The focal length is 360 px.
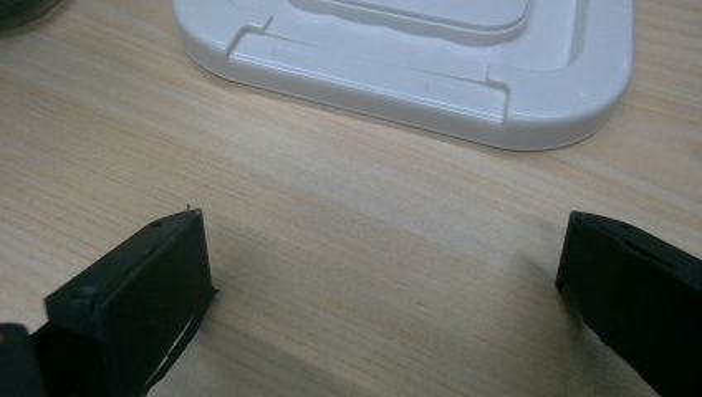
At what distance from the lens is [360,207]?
0.108 m

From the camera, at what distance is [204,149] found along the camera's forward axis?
0.117 meters

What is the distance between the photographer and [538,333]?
0.091 m

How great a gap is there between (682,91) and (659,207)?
52 millimetres

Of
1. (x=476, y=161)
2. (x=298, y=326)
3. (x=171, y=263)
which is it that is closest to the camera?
(x=171, y=263)

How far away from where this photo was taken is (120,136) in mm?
120

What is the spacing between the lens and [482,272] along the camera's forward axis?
0.323 feet

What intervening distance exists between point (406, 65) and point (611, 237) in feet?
0.269

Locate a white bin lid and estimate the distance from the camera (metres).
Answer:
[414,57], 0.127 metres

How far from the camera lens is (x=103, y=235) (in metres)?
0.104

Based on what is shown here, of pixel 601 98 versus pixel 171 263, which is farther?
pixel 601 98

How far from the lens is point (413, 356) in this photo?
89 millimetres

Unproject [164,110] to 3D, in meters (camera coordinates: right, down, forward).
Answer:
(-0.065, -0.031, 0.125)

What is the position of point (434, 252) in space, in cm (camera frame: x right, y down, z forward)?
(2.4, 1.5, 10.1)

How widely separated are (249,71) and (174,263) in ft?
0.259

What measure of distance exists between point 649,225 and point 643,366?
58 millimetres

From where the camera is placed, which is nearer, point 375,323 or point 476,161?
point 375,323

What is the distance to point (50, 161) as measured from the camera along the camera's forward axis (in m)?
0.116
